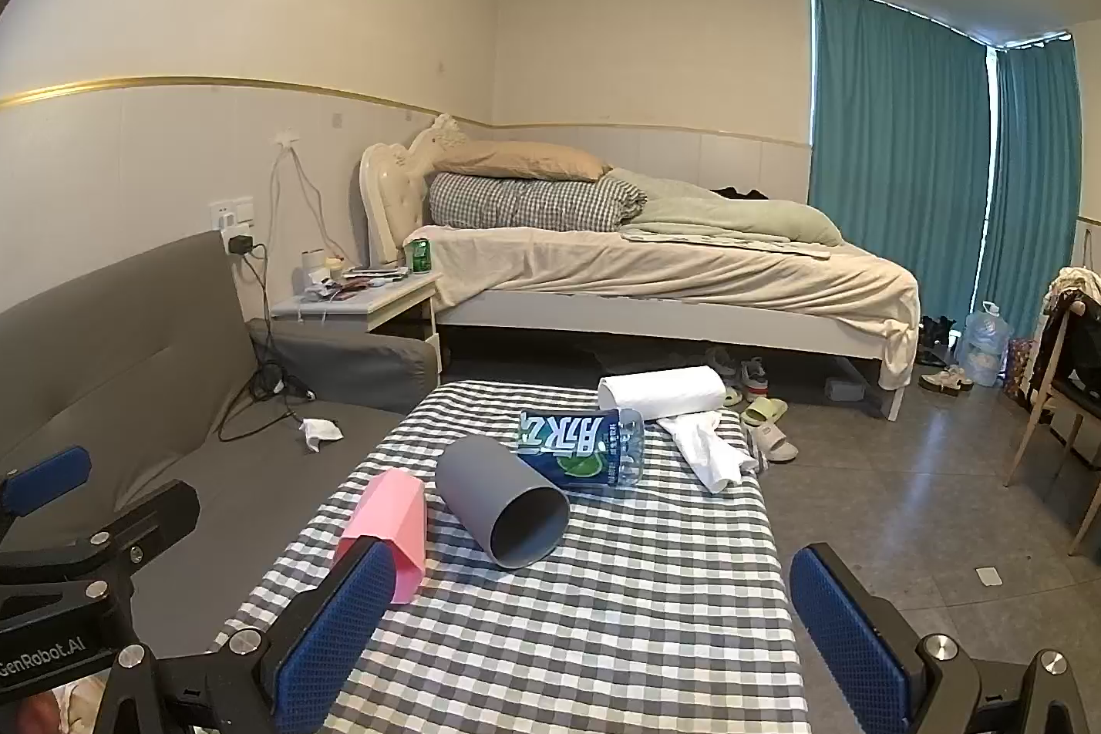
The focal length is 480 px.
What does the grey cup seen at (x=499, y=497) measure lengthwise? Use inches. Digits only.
4.6

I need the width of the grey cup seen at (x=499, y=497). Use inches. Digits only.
2.6

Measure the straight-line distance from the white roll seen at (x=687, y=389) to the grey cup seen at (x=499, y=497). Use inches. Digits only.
11.6

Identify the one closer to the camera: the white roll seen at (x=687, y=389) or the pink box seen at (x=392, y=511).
pink box

